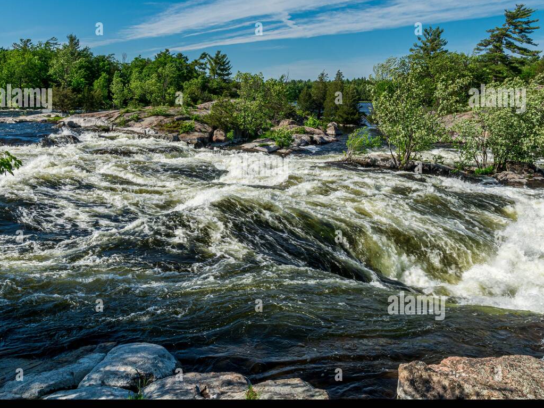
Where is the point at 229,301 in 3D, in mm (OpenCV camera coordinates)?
(-952, 2154, 8783)

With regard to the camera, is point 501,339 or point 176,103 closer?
point 501,339

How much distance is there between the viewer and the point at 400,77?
27.1 m

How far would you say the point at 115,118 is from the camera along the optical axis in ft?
158

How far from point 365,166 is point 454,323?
21060mm

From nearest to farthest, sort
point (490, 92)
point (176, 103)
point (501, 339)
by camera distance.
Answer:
point (501, 339) < point (490, 92) < point (176, 103)

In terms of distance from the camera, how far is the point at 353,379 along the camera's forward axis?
246 inches

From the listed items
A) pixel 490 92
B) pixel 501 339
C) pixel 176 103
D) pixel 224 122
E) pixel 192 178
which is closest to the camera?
pixel 501 339

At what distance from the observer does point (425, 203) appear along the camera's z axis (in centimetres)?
1843

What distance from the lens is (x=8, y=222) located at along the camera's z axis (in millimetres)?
12915

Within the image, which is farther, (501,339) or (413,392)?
(501,339)

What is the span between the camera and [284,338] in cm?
752

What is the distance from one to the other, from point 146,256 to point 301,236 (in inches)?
199

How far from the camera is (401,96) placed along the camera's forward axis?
89.4ft

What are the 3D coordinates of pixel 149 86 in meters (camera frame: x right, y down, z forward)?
(-20.20, -19.32, 63.52)

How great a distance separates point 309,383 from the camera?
236 inches

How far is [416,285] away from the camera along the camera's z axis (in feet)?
41.5

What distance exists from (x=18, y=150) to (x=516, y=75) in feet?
261

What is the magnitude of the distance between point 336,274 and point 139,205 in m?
8.63

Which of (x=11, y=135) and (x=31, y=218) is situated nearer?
(x=31, y=218)

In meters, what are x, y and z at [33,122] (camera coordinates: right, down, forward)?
(-30.03, -10.26, 48.39)

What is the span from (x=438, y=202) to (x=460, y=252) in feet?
16.1

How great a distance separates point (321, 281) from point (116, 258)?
563 centimetres
